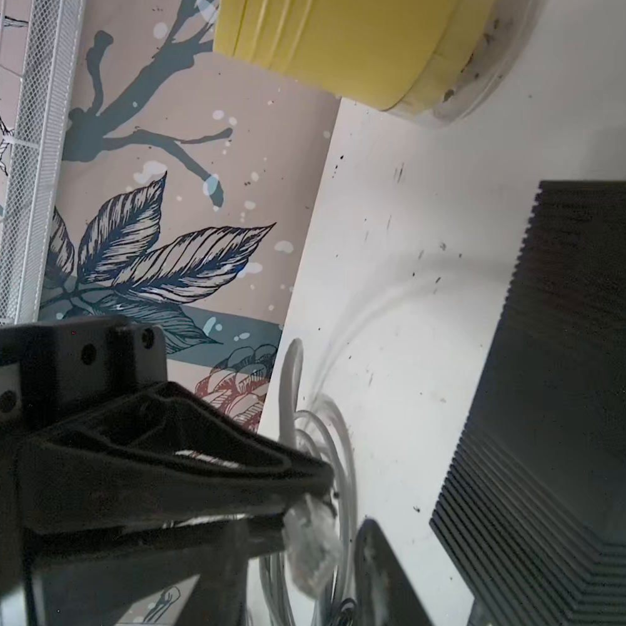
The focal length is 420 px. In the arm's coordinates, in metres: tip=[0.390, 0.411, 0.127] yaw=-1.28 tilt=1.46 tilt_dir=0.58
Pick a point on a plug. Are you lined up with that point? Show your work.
Plug: at (309, 551)
Going straight down, the gripper lands at: (582, 579)
Gap right in the image ≈ -0.003 m
Gap up in the image ≈ -0.001 m
Image right, in the arm's axes = (cos(yaw), sin(yaw)) = (cos(-1.28), sin(-1.28)) = (0.287, -0.958)
Image up, in the arm's axes = (-sin(yaw), cos(yaw)) = (0.958, 0.287)
Move = gap right · image right + gap up · image up = -0.003 · (0.287, -0.958) + (-0.001) · (0.958, 0.287) = (-0.002, 0.003) m
Target = tip + move = (0.390, 0.411) + (-0.002, 0.003) = (0.388, 0.414) m
Length of the move = √((-0.002)² + 0.003²) = 0.004 m
Lined up (within 0.02 m)? 0.004 < 0.02, so yes
